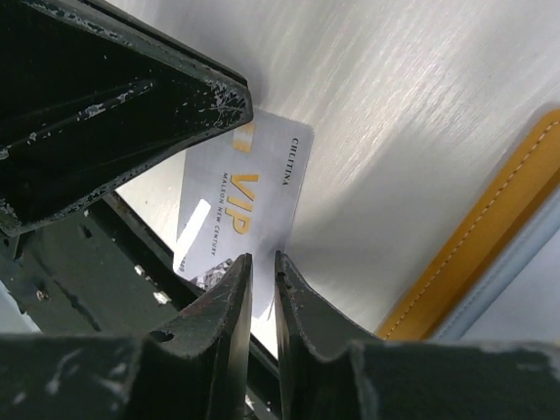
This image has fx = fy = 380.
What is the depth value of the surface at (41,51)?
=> Approximately 0.091 m.
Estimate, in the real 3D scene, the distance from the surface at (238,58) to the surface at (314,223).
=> 0.065 m
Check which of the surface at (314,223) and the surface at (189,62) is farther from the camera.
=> The more distant is the surface at (314,223).
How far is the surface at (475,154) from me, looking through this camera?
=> Maybe 0.109 m.
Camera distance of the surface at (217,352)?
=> I'd estimate 0.062 m.
